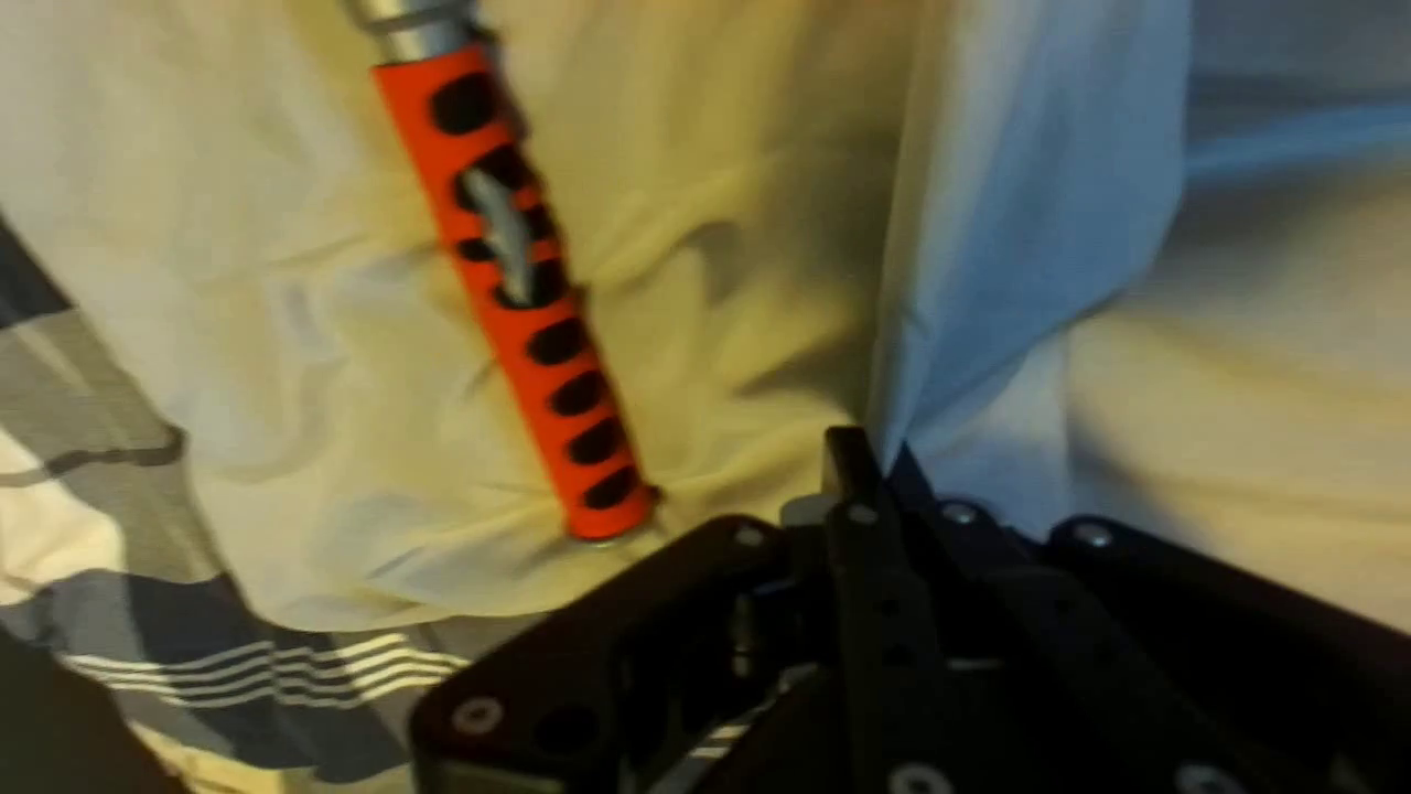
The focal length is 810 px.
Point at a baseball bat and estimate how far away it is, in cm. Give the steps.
Location: (528, 332)
Opposite edges: (460, 277), (559, 239)
Apparent span = sqrt((559 - 460)**2 + (277 - 239)**2) = 106 px
Actual span ~ 3.5 cm
Distance = focal length * actual span / apparent span = 810 * 3.5 / 106 = 26.7 cm
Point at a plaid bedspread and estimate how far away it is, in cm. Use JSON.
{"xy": [165, 617], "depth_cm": 47.2}
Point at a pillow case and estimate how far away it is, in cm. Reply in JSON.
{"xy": [707, 332], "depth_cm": 26.5}
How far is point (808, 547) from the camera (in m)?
0.128
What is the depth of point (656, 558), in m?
0.116
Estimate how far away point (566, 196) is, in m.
0.256
